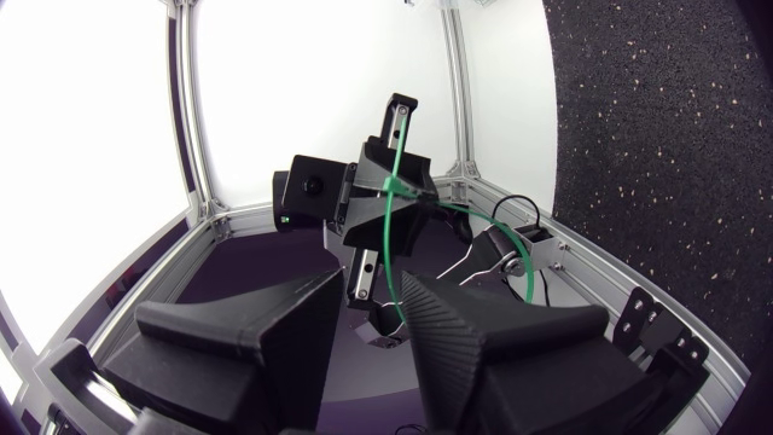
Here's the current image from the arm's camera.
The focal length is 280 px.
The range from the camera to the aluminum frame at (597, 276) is 30 cm.
